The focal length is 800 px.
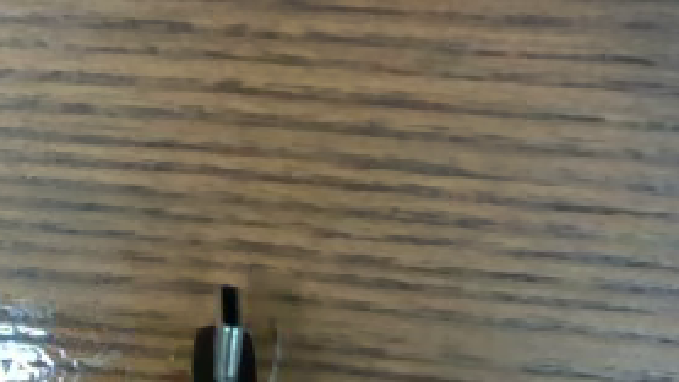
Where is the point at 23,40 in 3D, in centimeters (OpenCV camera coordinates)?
(-3.1, -1.5, 7.4)

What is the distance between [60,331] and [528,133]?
54 mm

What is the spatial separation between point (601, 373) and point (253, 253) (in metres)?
0.041

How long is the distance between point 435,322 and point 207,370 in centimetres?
2.5

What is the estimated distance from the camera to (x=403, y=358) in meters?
0.090

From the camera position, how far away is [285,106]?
0.079 m

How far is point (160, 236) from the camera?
0.271ft

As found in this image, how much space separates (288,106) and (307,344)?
2.7cm

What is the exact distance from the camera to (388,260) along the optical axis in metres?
0.086

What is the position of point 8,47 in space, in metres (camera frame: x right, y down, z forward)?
(-0.033, -0.014, 0.075)

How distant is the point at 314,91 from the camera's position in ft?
0.259

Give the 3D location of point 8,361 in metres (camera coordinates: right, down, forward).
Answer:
(-0.038, 0.020, 0.086)

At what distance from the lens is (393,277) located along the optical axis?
8.6 centimetres

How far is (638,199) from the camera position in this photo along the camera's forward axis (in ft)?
0.280

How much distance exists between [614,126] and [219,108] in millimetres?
38

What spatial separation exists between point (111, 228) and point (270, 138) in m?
0.019

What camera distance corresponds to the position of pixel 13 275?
3.26 inches

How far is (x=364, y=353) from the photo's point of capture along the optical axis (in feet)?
0.293
